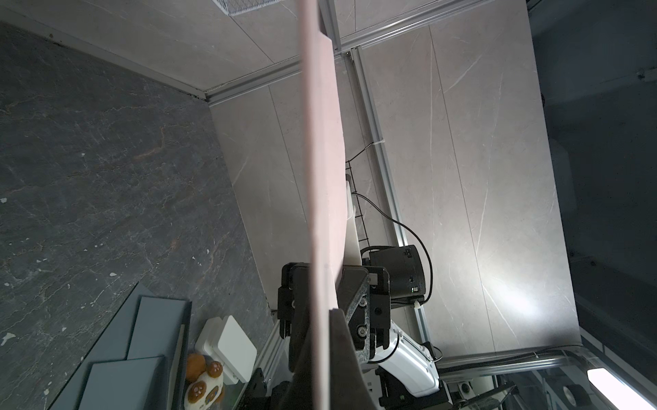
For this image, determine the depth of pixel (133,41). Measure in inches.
The camera is 17.3 inches from pixel (133,41).

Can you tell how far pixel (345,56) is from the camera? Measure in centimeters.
I'd say 69.4 centimeters.

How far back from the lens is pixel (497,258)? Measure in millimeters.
It's 711 millimeters away.

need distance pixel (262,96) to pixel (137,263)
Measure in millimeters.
561 millimeters

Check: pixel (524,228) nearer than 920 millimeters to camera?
yes

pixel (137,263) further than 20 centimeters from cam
yes

